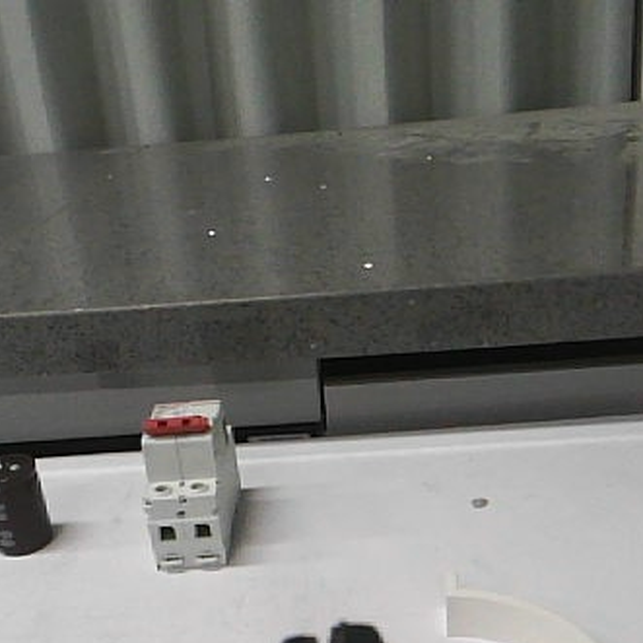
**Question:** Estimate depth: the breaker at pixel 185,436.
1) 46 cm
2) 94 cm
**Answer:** 1) 46 cm

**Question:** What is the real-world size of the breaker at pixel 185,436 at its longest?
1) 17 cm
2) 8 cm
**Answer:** 2) 8 cm

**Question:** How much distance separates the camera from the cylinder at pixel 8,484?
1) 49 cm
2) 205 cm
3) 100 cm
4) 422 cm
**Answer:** 1) 49 cm

